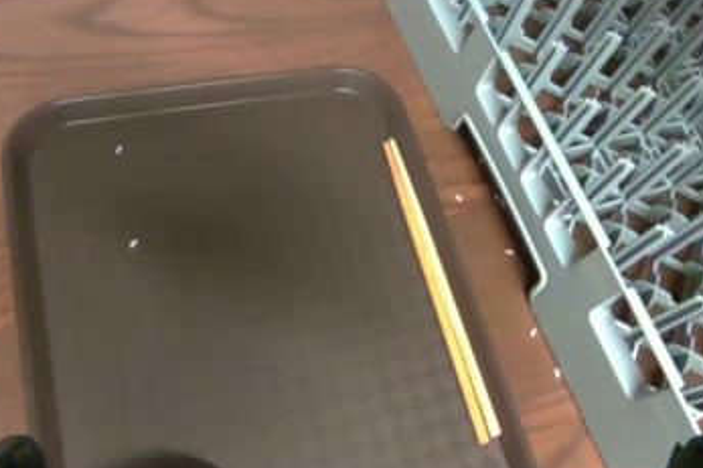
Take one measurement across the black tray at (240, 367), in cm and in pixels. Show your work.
True size ≈ 30.7 cm
Edge pixels: (26, 381), (481, 327)
Size in the image = sqrt((481 - 26)^2 + (381 - 327)^2) = 458 px
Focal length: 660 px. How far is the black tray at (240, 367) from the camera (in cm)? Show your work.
Distance = focal length * true size / size in the image = 660 * 30.7 / 458 = 44.2 cm
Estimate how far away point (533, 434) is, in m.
0.462
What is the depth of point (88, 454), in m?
0.398
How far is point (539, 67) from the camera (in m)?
0.523
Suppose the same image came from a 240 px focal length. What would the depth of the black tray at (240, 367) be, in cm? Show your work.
Distance = focal length * true size / size in the image = 240 * 30.7 / 458 = 16.1 cm
